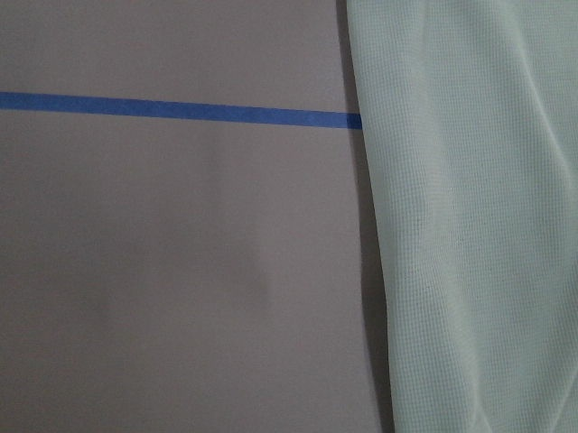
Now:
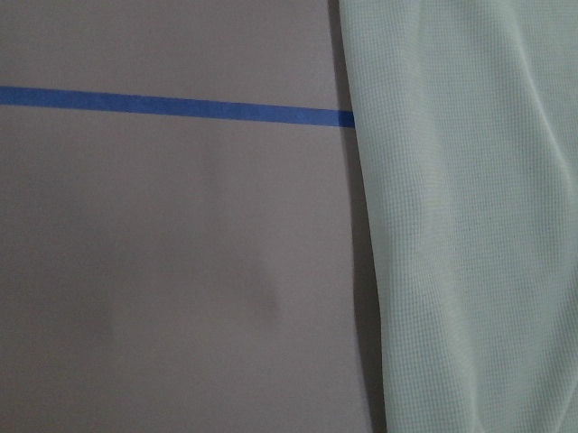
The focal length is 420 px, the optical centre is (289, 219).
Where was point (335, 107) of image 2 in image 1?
[343, 110]
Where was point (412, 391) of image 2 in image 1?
[416, 378]
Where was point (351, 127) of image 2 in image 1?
[359, 129]
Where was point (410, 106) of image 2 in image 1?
[414, 109]
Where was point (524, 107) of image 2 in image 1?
[525, 109]
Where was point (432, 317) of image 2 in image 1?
[435, 308]
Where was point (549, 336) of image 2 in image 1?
[550, 328]
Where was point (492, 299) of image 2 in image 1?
[494, 291]
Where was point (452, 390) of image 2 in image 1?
[455, 377]
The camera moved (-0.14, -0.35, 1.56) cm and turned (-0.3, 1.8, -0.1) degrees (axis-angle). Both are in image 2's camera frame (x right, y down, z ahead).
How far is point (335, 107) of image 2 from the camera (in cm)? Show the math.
Match in image 1: (343, 110)
Lens distortion: small
Corrected for the turn = (343, 110) rotated by (0.3, -1.8, 0.1) degrees = (330, 108)
Disparity in x = 330 − 335 = -5 px, too small to triangulate
Depth ≈ 24.5 cm
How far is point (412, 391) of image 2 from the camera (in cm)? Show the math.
Match in image 1: (416, 378)
Lens distortion: small
Corrected for the turn = (416, 378) rotated by (0.3, -1.8, 0.1) degrees = (401, 374)
Disparity in y = 374 − 391 = -17 px
Pixels from centre = 374 − 219 = 155 px
Depth = (focal length × move down − pixels from centre × move ahead) / disparity = (420 × (-0.35) − 155 × 1.56) / (-17) = (-147 − 241.8) / (-17) = -388.8 / (-17) = 22.9 cm
